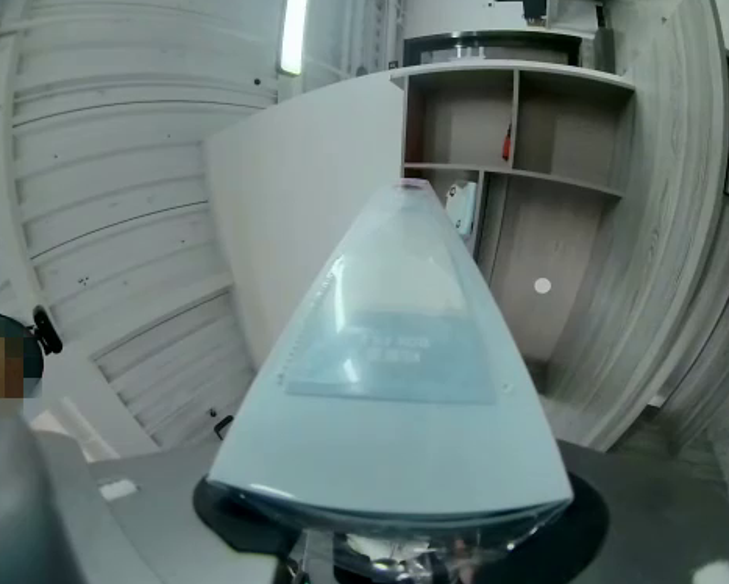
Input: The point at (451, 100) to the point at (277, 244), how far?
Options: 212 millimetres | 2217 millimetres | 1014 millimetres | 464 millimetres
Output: 1014 millimetres
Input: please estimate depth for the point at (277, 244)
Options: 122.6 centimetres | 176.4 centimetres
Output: 122.6 centimetres
